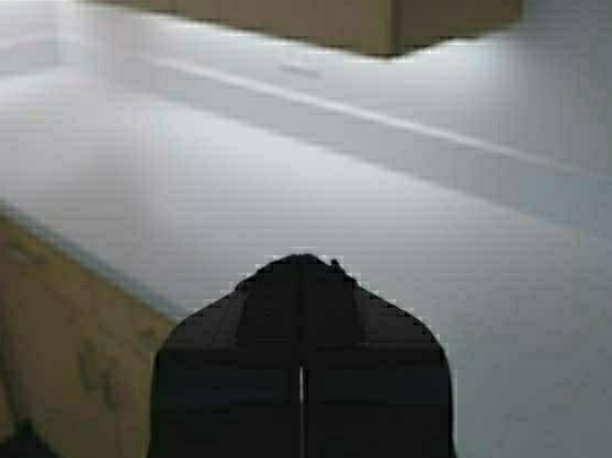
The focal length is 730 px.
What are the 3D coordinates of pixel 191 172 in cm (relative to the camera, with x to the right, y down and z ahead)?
(-21.4, -10.6, 136.8)

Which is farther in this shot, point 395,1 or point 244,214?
point 244,214

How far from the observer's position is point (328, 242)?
3.662 ft

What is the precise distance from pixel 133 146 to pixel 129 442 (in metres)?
0.586

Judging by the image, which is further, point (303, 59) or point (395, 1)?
point (303, 59)

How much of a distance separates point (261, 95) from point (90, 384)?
0.670 meters

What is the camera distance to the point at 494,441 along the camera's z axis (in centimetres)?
73.5

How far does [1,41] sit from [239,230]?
1.135m

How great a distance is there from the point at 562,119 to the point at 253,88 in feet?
2.201

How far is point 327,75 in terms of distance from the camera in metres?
1.394

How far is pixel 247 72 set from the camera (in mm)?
1545

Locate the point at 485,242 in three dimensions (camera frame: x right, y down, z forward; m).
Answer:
(0.274, 0.021, 1.112)

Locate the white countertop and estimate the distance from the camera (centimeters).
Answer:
(287,185), 130.8 centimeters

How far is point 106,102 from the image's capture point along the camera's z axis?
69.29 inches

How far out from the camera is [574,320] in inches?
36.40

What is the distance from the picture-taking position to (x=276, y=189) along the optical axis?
1298 millimetres

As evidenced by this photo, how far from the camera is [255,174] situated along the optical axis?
1.355m

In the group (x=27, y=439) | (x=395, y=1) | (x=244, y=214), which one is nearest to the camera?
(x=395, y=1)
